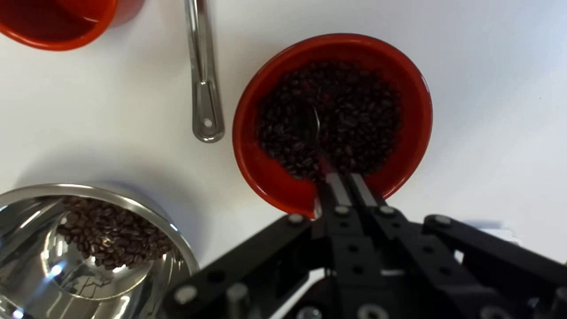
Which is at a greater distance from the camera, the spot at (46, 26) or the spot at (245, 75)? -> spot at (245, 75)
Please determine how far apart the spot at (222, 21) and the spot at (245, 75) are. [inches] Just the number. -> 1.9
For this image, determine the depth of the spot at (293, 167). [inches] Just the number. -> 11.7
Which is nearer to us in this shot, the spot at (166, 209) or the spot at (78, 123)? -> spot at (78, 123)
How far off is the spot at (78, 123) from the spot at (166, 209), in inches? Just the number. -> 4.6
